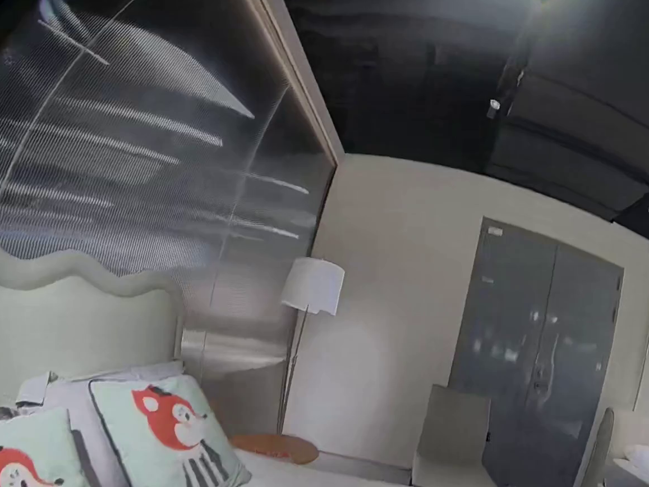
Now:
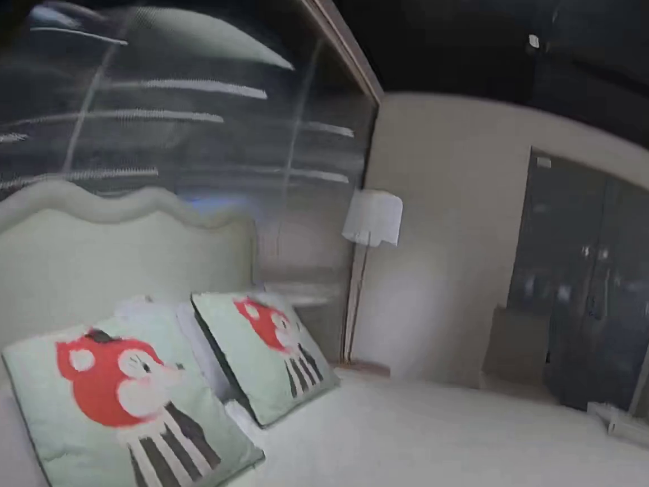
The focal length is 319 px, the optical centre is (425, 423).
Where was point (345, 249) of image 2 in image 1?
[287, 314]
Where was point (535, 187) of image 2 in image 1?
[484, 257]
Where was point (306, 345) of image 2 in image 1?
[212, 439]
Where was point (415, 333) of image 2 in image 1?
[355, 406]
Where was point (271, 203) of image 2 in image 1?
[204, 265]
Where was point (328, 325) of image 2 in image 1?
[263, 395]
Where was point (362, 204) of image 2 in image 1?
[302, 271]
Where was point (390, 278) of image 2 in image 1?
[331, 348]
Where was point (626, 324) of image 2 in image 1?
[573, 395]
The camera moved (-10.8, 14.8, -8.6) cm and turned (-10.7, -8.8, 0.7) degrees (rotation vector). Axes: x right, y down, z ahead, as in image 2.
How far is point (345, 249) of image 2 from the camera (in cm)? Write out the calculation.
In image 1: (287, 314)
Lens distortion: too large to triangulate
Depth by eye ≈ 229.3 cm
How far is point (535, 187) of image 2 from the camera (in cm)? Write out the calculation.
In image 1: (484, 257)
Lens distortion: too large to triangulate
Depth by eye ≈ 212.4 cm
